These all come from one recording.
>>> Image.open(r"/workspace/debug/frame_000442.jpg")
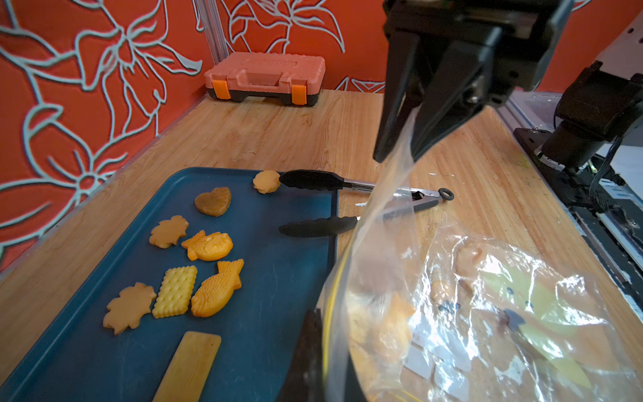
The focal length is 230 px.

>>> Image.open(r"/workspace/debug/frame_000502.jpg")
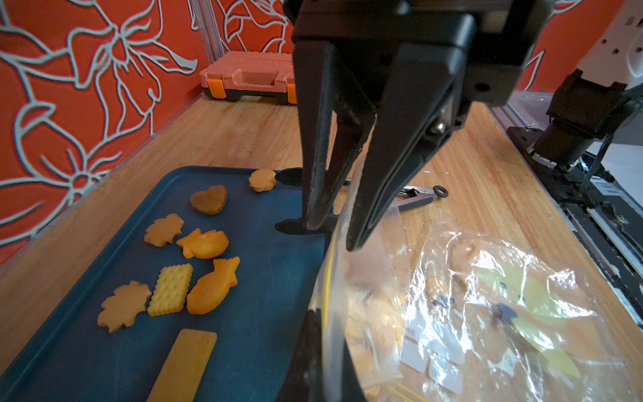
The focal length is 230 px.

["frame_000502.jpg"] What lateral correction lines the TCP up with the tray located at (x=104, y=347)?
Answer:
left: 20.5 centimeters
